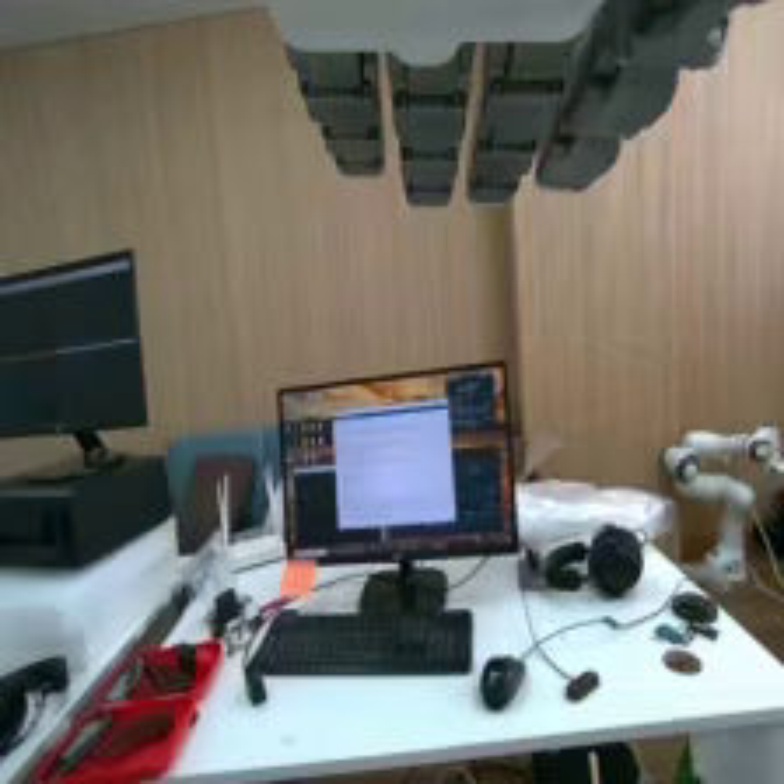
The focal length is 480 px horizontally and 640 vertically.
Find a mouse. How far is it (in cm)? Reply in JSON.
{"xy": [502, 677], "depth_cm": 79.7}
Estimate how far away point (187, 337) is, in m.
2.640
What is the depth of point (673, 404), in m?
2.527
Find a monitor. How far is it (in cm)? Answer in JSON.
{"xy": [400, 470], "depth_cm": 109.0}
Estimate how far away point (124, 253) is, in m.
1.151
